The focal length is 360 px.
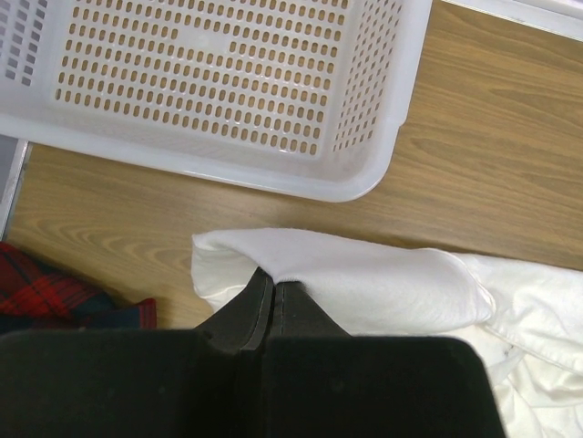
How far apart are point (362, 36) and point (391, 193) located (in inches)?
5.66

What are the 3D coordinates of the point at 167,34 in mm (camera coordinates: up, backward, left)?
(180, -336, 121)

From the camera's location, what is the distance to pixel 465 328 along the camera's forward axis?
32.9 centimetres

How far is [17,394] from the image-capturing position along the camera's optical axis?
3.1cm

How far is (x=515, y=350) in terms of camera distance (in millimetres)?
335

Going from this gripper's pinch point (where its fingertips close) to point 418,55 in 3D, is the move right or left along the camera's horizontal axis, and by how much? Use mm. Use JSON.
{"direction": "right", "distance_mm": 91}

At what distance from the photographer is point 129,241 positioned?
34.3cm

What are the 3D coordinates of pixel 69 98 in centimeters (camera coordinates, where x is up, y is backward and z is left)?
(11.9, -33.7, 21.4)

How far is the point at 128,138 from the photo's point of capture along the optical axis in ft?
0.848

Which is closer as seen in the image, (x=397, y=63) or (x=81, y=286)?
(x=397, y=63)

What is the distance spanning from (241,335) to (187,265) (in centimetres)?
28.6

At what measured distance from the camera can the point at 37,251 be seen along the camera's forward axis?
1.120 ft

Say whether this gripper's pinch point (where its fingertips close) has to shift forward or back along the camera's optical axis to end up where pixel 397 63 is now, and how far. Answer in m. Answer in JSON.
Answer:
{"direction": "forward", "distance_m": 0.092}

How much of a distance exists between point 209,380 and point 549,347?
39.5cm

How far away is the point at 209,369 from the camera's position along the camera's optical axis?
4.3 centimetres

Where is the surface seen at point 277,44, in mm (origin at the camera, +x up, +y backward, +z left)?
(170, -337, 16)

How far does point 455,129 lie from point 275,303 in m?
0.318

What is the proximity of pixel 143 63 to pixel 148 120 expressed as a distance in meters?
0.055

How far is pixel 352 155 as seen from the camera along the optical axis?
0.271m

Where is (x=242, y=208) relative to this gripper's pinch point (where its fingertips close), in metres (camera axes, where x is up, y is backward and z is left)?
(0.033, -0.195, 0.043)

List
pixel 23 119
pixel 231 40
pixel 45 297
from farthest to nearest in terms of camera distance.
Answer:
pixel 231 40 → pixel 45 297 → pixel 23 119

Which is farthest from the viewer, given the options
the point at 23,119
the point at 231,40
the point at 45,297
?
the point at 231,40

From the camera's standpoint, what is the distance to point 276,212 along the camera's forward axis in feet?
1.130

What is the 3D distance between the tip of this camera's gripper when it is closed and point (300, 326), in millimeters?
70

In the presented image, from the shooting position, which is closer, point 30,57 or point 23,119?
point 23,119

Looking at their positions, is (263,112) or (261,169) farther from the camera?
(263,112)

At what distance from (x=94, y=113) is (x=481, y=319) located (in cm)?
40.4
